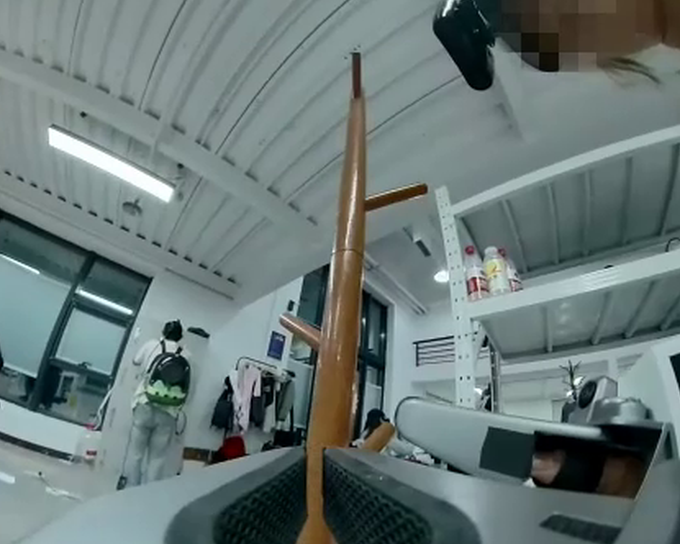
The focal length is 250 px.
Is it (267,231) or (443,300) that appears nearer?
(267,231)

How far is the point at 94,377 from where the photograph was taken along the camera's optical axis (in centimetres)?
205.6

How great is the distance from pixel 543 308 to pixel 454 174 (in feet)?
5.33

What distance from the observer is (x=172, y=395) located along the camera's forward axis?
151.8cm

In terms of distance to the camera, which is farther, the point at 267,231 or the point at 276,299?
the point at 276,299

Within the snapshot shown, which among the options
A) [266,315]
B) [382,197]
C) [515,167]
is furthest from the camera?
[266,315]

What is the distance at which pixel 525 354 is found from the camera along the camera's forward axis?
95.6cm

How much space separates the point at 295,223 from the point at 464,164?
60.43 inches

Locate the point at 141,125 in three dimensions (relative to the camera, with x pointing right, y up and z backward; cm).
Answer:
(-142.9, 119.8, -147.8)

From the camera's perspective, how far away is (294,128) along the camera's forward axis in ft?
5.85

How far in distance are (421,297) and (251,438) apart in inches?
225.00

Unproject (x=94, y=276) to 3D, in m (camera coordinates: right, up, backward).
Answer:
(-3.296, 0.133, -2.487)

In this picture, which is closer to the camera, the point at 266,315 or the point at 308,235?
the point at 308,235

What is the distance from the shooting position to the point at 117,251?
261.1 cm

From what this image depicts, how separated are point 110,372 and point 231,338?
175.4 cm

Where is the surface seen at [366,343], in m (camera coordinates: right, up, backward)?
(0.652, -1.695, -5.769)

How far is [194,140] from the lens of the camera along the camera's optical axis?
1791 mm

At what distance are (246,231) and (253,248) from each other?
293 mm

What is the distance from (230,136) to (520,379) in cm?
718.3

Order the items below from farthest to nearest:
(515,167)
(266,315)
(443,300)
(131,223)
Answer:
1. (443,300)
2. (266,315)
3. (131,223)
4. (515,167)

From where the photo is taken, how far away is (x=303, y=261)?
2711mm

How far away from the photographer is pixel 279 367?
3.61m

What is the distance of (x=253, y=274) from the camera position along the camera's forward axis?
3393mm
